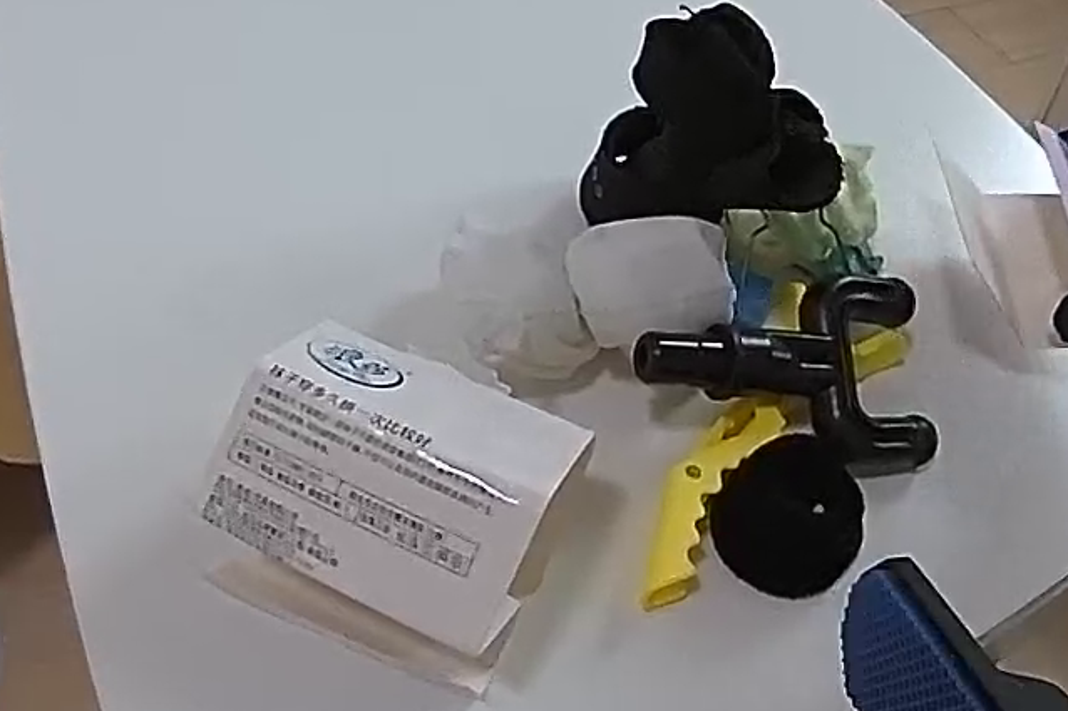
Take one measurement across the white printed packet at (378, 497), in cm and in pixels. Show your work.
Actual size ≈ 6.3 cm
Opposite edges: (225, 430), (522, 561)
Apparent size = √((522 − 225)² + (561 − 430)²) = 325 px
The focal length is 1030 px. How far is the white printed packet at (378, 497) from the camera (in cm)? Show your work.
Depth = focal length × actual size / apparent size = 1030 × 6.3 / 325 = 20.0 cm
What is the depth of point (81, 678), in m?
0.677
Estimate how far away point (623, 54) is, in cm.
35.3
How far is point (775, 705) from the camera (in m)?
0.203
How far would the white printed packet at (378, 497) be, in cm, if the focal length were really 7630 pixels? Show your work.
Depth = focal length × actual size / apparent size = 7630 × 6.3 / 325 = 147.9 cm
